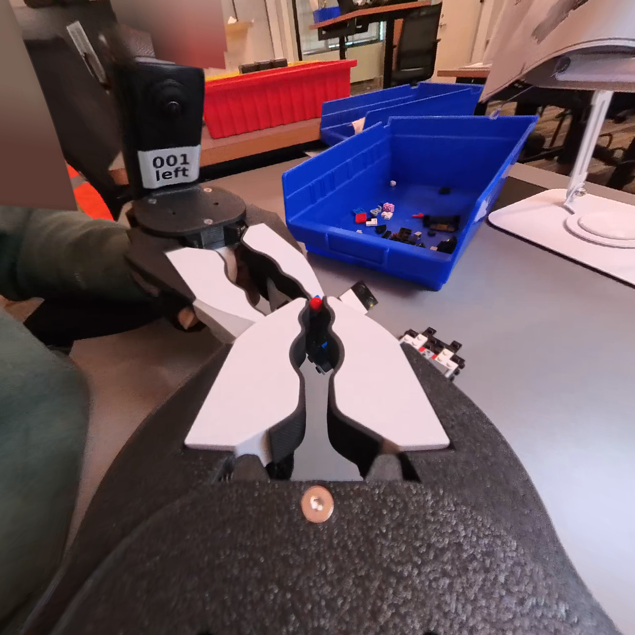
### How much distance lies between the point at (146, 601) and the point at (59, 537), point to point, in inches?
The direct distance between the point at (146, 601) and the point at (59, 537) works out to 8.3in.

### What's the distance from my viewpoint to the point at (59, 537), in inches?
The distance between the lens and the point at (59, 537) is 6.6in.

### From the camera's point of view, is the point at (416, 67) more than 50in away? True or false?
True.

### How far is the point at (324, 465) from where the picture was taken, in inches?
The camera sees the point at (324, 465) at a depth of 7.2in.

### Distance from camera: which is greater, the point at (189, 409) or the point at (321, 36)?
Seen from the camera, of the point at (189, 409) and the point at (321, 36) the further one is the point at (321, 36).

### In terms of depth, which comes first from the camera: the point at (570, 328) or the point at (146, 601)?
Out of the point at (570, 328) and the point at (146, 601), closest to the camera is the point at (146, 601).

